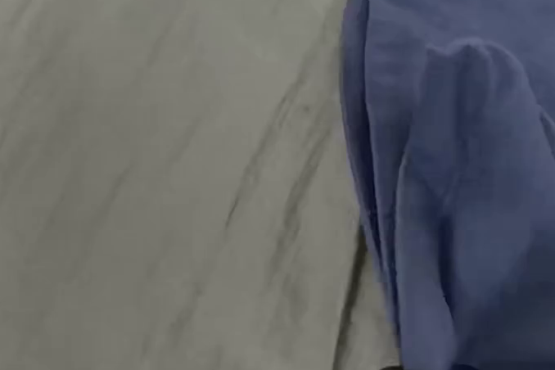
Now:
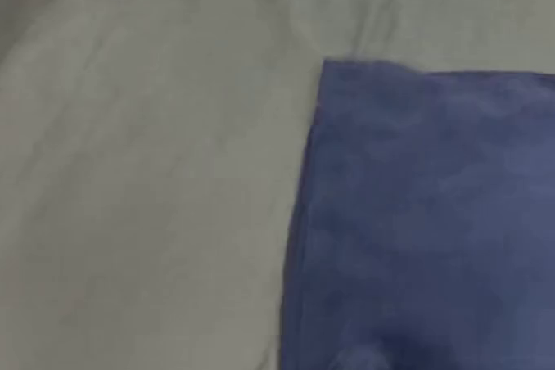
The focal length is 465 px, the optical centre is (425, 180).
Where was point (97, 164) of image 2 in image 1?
[13, 159]
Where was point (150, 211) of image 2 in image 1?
[79, 242]
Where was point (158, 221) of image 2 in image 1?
[90, 260]
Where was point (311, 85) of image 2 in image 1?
[318, 52]
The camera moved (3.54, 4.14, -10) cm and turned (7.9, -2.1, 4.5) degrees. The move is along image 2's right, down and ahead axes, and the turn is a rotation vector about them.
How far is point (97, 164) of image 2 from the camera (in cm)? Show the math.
Match in image 1: (13, 159)
Lens distortion: too large to triangulate
Estimated depth ≈ 28.0 cm
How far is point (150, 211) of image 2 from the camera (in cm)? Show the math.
Match in image 1: (79, 242)
Lens distortion: too large to triangulate
Estimated depth ≈ 26.6 cm
